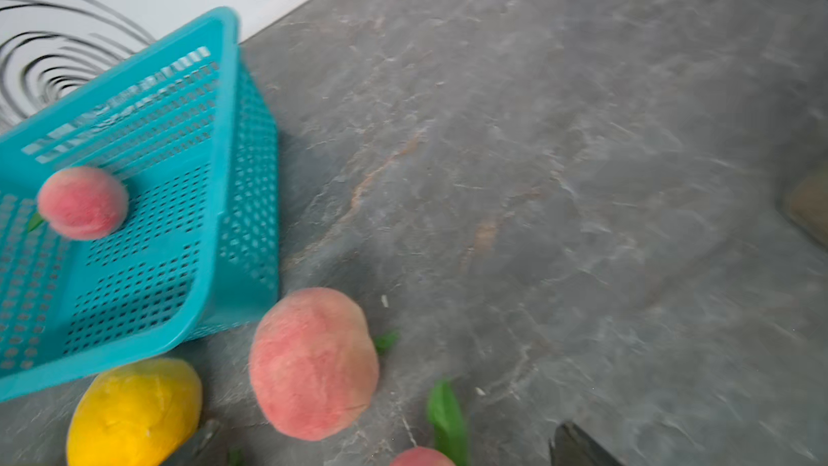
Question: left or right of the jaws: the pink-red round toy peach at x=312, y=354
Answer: left

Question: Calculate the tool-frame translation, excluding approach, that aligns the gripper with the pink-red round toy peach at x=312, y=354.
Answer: left by 4.9 centimeters / down by 6.2 centimeters

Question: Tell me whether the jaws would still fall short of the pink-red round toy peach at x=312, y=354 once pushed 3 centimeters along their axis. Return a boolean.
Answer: true

